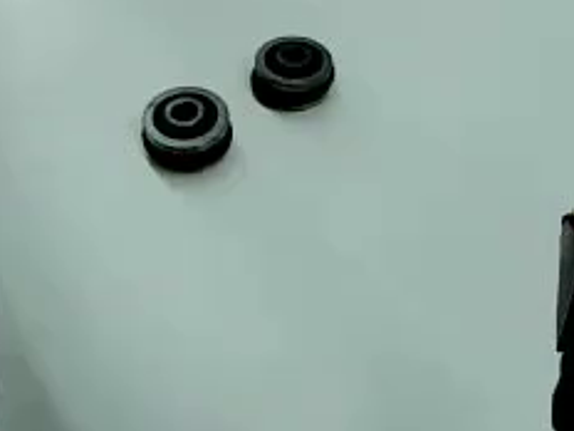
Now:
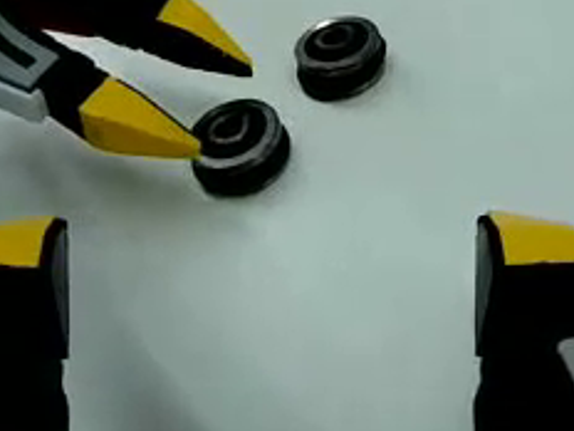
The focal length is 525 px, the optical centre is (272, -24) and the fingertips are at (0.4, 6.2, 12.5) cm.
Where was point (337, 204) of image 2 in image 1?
[266, 205]
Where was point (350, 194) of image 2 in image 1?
[278, 200]
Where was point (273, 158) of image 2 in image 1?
[216, 149]
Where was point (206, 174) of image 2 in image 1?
[154, 148]
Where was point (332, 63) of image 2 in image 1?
[286, 79]
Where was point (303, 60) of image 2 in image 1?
[259, 67]
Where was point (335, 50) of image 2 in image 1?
[291, 68]
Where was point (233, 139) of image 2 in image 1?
[186, 124]
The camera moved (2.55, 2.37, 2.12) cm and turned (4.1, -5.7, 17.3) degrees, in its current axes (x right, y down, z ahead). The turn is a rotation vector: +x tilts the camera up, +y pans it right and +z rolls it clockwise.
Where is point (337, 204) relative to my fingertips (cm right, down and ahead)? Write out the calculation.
In image 1: (266, 205)
Lens distortion: noticeable, but triangulation still works here
With the camera's turn undone = (266, 205) rotated by (-4.1, 5.7, -17.3) degrees = (396, 236)
Shift in x = 396 - 337 = 59 px
Pixels from centre = 396 - 272 = 124 px
Depth = (focal length * move right - pixels from centre * move ahead) / shift = (525 * 2.55 - 124 * 2.12) / 59 = (1338.75 - 262.88) / 59 = 1075.87 / 59 = 18.2 cm
Right of the camera ≈ 2.5 cm
Down from the camera ≈ 8.6 cm
Offset = (right, down, depth) - fingertips = (2.5, 8.6, 18.2) - (0.4, 6.2, 12.5) = (2.1, 2.4, 5.7) cm
Between the fingers? no
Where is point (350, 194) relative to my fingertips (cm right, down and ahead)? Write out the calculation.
In image 1: (278, 200)
Lens distortion: noticeable, but triangulation still works here
With the camera's turn undone = (278, 200) rotated by (-4.1, 5.7, -17.3) degrees = (406, 228)
Shift in x = 406 - 350 = 56 px
Pixels from centre = 406 - 272 = 134 px
Depth = (focal length * move right - pixels from centre * move ahead) / shift = (525 * 2.55 - 134 * 2.12) / 56 = (1338.75 - 284.08) / 56 = 1054.67 / 56 = 18.8 cm
Right of the camera ≈ 3.0 cm
Down from the camera ≈ 8.4 cm
Offset = (right, down, depth) - fingertips = (3.0, 8.4, 18.8) - (0.4, 6.2, 12.5) = (2.6, 2.2, 6.3) cm
Between the fingers? no
